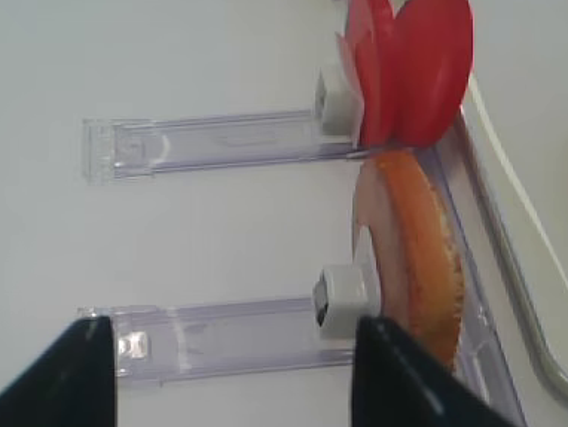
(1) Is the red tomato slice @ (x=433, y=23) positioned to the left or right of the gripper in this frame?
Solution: Right.
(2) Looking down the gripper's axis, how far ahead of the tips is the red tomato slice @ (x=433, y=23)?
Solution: About 23.9 centimeters.
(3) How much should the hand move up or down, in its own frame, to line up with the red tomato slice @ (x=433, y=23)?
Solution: It's 1.3 centimeters up.
